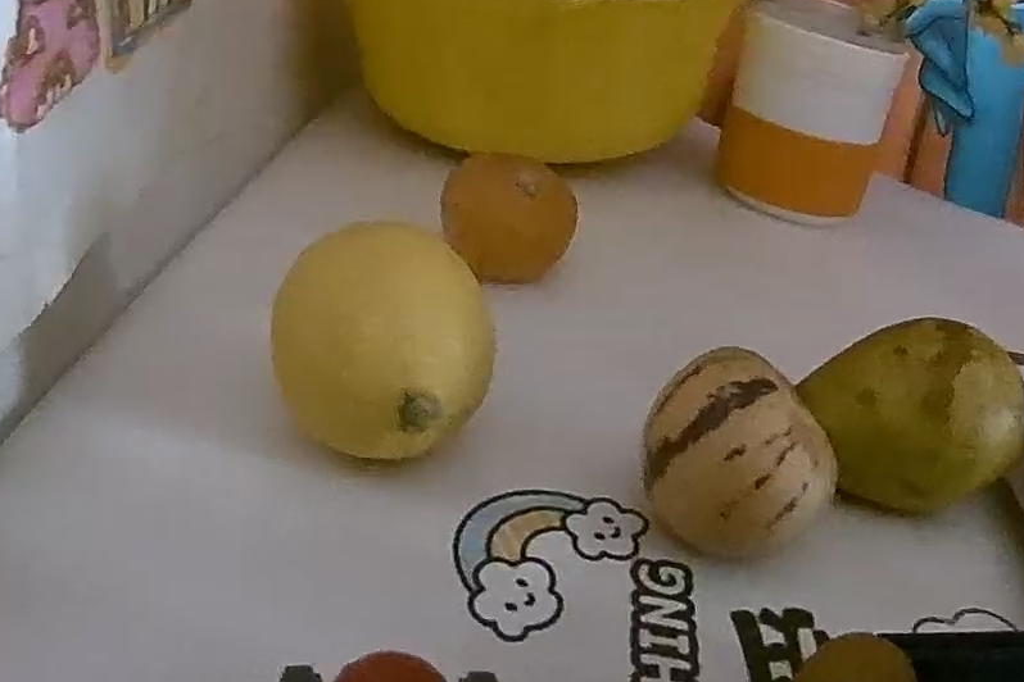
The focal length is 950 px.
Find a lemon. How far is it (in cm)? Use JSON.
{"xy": [383, 331], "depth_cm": 20.5}
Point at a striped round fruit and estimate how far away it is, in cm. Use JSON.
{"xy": [739, 469], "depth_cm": 19.2}
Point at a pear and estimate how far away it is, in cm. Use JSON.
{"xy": [925, 405], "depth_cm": 21.0}
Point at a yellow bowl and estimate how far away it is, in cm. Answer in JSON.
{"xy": [490, 64], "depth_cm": 36.0}
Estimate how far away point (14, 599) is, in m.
0.185
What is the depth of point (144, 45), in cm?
24.5
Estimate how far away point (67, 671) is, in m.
0.173
